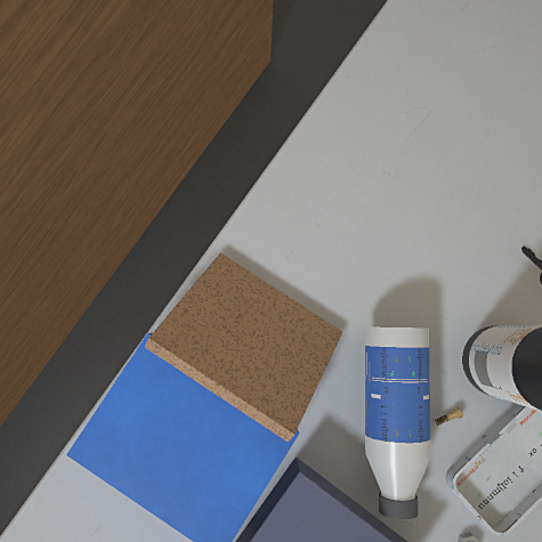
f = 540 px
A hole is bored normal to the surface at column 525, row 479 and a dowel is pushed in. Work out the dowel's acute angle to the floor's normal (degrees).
0
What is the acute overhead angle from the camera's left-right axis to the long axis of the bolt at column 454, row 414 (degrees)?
24
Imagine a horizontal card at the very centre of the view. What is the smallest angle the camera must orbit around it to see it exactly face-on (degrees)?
6
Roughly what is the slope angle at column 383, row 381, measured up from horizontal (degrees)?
38
